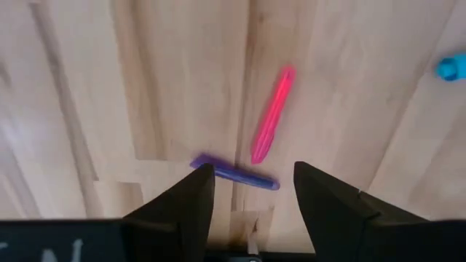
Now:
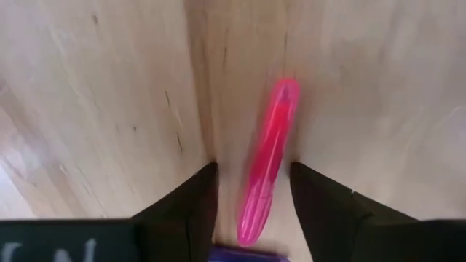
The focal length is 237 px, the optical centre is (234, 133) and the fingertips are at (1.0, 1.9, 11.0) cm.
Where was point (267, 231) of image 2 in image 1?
[269, 157]
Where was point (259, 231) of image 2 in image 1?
[264, 154]
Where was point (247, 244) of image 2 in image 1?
[256, 163]
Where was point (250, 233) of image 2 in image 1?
[259, 153]
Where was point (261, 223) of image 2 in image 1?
[266, 150]
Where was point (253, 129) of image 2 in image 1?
[270, 90]
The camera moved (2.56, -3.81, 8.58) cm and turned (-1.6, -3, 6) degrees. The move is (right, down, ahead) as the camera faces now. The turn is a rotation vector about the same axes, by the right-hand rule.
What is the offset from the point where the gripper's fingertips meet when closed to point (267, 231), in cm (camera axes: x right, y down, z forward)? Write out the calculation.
Match in image 1: (269, 157)
Lens distortion: small
Corrected for the turn = (269, 157) rotated by (1.6, 3, -6) degrees = (284, 146)
Disparity in y = 146 − 231 = -85 px
Pixels from centre = 146 − 133 = 13 px
Depth = (focal length × move down − pixels from centre × move ahead) / disparity = (237 × (-3.81) − 13 × 8.58) / (-85) = (-902.97 − 111.54) / (-85) = -1014.51 / (-85) = 11.9 cm
Right of the camera = (x − centre x) × depth / focal length = (267 − 234) × 11.9 / 237 = 1.7 cm
Down from the camera = (y − centre y) × depth / focal length = (231 − 133) × 11.9 / 237 = 4.9 cm
Offset = (right, down, depth) − fingertips = (1.7, 4.9, 11.9) − (1.0, 1.9, 11.0) = (0.7, 3.0, 0.9) cm
Between the fingers? no
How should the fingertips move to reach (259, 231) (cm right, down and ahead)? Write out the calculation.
Match in image 1: (264, 154)
Lens distortion: small
Corrected for the turn = (264, 154) rotated by (1.6, 3, -6) degrees = (278, 144)
Disparity in y = 144 − 231 = -87 px
Pixels from centre = 144 − 133 = 11 px
Depth = (focal length × move down − pixels from centre × move ahead) / disparity = (237 × (-3.81) − 11 × 8.58) / (-87) = (-902.97 − 94.38) / (-87) = -997.35 / (-87) = 11.5 cm
Right of the camera = (x − centre x) × depth / focal length = (259 − 234) × 11.5 / 237 = 1.2 cm
Down from the camera = (y − centre y) × depth / focal length = (231 − 133) × 11.5 / 237 = 4.8 cm
Offset = (right, down, depth) − fingertips = (1.2, 4.8, 11.5) − (1.0, 1.9, 11.0) = (0.2, 2.9, 0.5) cm
Between the fingers? no
